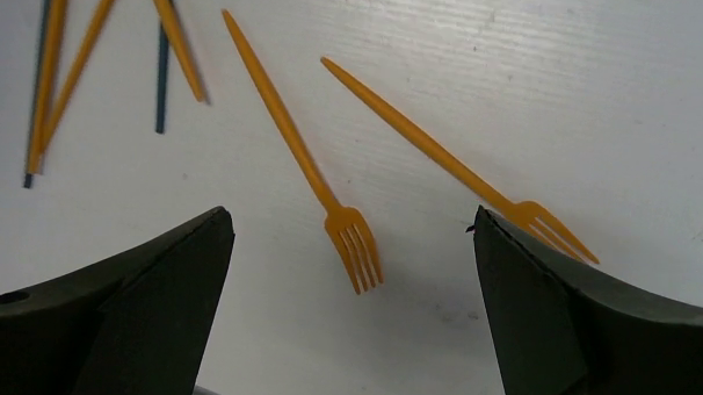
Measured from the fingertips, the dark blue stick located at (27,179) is 11 inches away.
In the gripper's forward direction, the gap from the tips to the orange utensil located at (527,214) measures 2 inches.
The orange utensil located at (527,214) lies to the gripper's right.
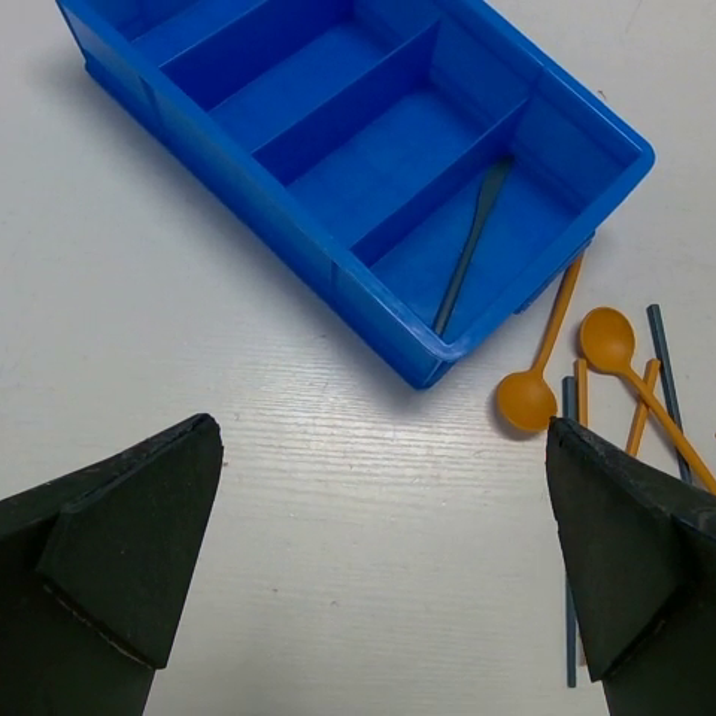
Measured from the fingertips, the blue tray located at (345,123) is 12 inches away.
